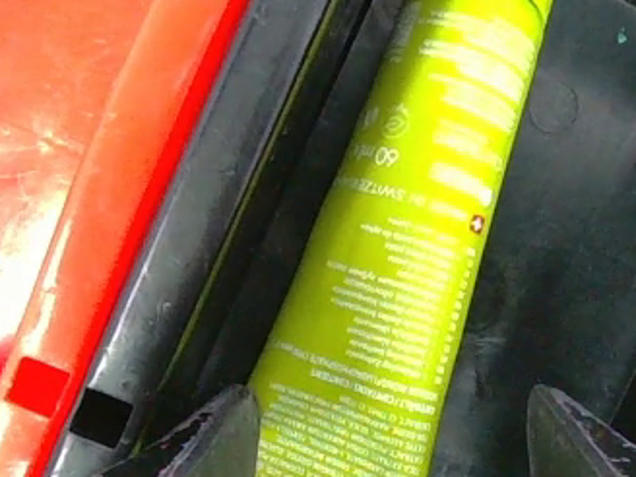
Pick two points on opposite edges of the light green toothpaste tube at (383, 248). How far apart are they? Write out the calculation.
Real size: about 3.1 cm
Opposite edges: (315, 230), (476, 273)
Apparent size = sqrt((476 - 315)^2 + (273 - 230)^2) = 167 px
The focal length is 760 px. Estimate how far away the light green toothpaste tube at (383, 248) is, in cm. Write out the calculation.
Depth = focal length * real size / apparent size = 760 * 3.1 / 167 = 14.1 cm
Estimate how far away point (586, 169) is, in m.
0.18
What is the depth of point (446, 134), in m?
0.14
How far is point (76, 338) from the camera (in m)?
0.10
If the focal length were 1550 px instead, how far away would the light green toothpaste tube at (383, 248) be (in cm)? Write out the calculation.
Depth = focal length * real size / apparent size = 1550 * 3.1 / 167 = 28.8 cm
